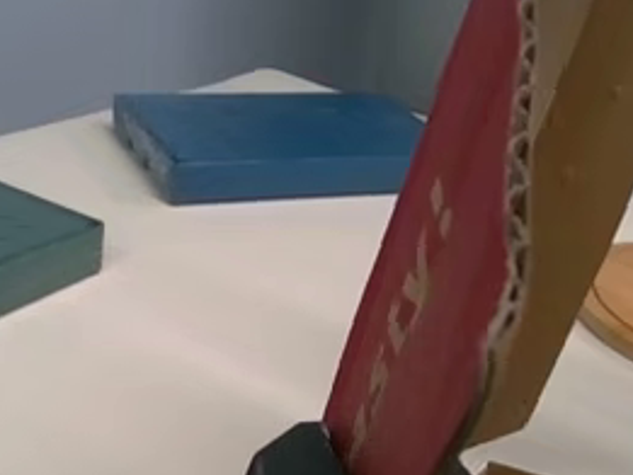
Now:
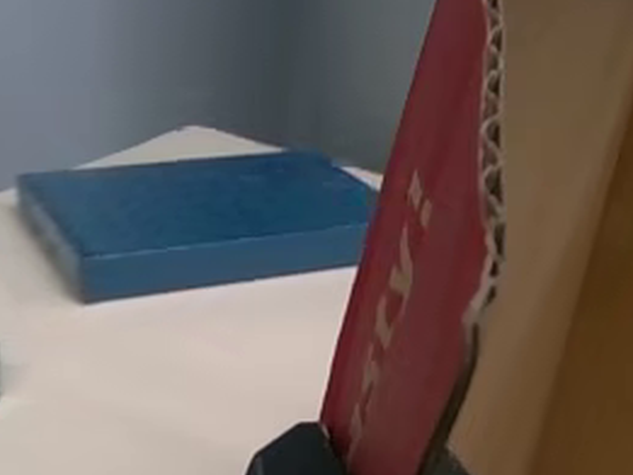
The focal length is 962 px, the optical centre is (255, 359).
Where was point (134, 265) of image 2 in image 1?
[219, 174]
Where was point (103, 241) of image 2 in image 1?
[192, 151]
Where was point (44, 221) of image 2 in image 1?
[138, 135]
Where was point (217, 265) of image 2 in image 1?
[290, 181]
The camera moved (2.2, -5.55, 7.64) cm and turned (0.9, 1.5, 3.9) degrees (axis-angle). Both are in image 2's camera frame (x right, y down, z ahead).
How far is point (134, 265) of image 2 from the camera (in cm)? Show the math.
Match in image 1: (219, 174)
Lens distortion: small
With the camera's turn undone = (219, 174) rotated by (-0.9, -1.5, -3.9) degrees = (182, 193)
Shift in y = 193 − 265 = -72 px
Pixels from centre = 193 − 359 = -166 px
Depth = (focal length × move down − pixels from centre × move ahead) / shift = (962 × (-5.55) − (-166) × 7.64) / (-72) = (-5339.1 − (-1268.24)) / (-72) = -4070.86 / (-72) = 56.5 cm
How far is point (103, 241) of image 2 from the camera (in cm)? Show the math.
Match in image 1: (192, 151)
Lens distortion: small
With the camera's turn undone = (192, 151) rotated by (-0.9, -1.5, -3.9) degrees = (153, 172)
Shift in y = 172 − 241 = -69 px
Pixels from centre = 172 − 359 = -187 px
Depth = (focal length × move down − pixels from centre × move ahead) / shift = (962 × (-5.55) − (-187) × 7.64) / (-69) = (-5339.1 − (-1428.68)) / (-69) = -3910.42 / (-69) = 56.7 cm
